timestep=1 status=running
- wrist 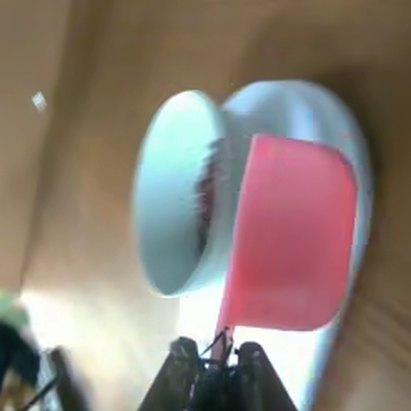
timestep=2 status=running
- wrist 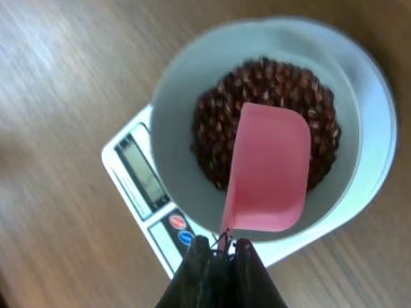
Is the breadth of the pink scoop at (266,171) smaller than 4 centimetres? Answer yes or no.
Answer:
yes
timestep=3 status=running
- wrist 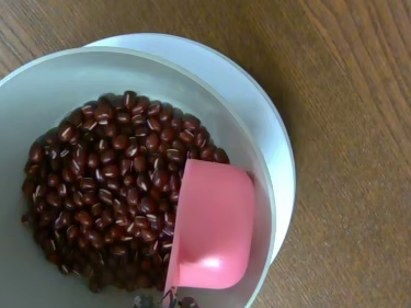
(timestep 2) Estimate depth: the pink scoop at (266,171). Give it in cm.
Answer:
11.9 centimetres
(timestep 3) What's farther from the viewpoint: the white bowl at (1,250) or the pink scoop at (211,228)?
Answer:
the white bowl
